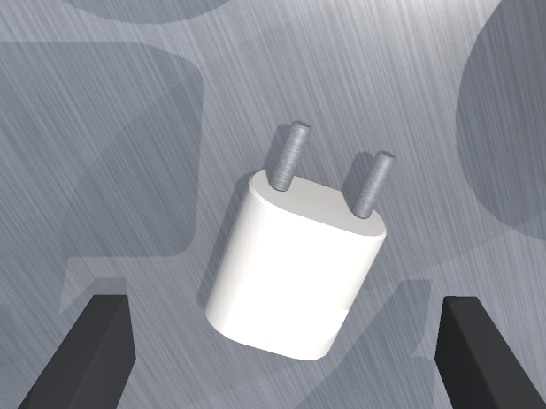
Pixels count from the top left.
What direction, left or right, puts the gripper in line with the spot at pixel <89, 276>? left
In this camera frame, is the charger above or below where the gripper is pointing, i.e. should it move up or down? up
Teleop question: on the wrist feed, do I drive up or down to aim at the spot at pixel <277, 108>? up
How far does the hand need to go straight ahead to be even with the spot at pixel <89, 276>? 0.8 inches
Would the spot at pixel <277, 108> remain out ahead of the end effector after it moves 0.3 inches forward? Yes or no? yes
